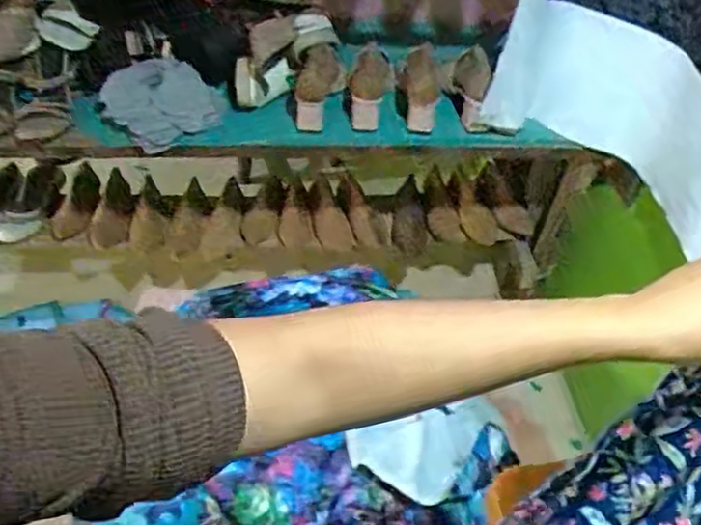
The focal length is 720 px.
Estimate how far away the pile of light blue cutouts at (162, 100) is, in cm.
127.1
